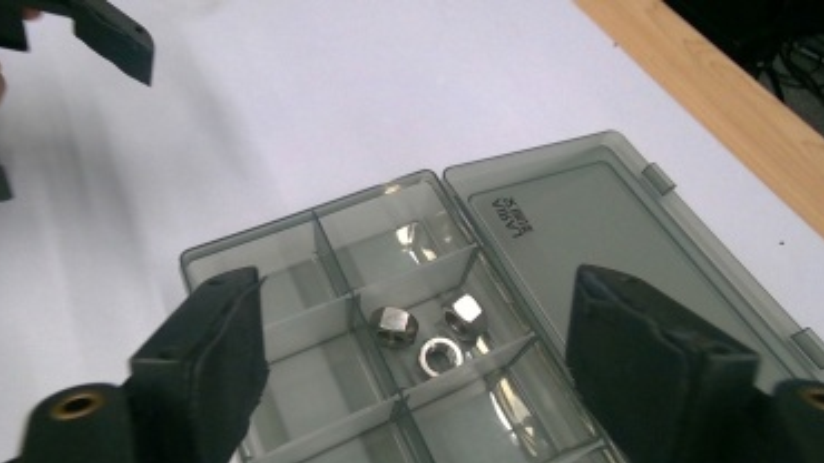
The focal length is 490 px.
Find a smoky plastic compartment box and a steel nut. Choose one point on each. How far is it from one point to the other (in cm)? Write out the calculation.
Smoky plastic compartment box: at (386, 450), depth ≈ 22.0 cm
Steel nut: at (395, 326), depth ≈ 23.2 cm
Gap across the image ≈ 5.5 cm
Depth gap = 23.2 - 22.0 = 1.2 cm
Straight-line distance = sqrt(gap across the image^2 + depth gap^2) = sqrt(5.5^2 + 1.2^2) = 5.6 cm
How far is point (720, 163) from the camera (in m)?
0.307
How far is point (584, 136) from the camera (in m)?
0.296
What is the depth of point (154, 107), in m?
0.314
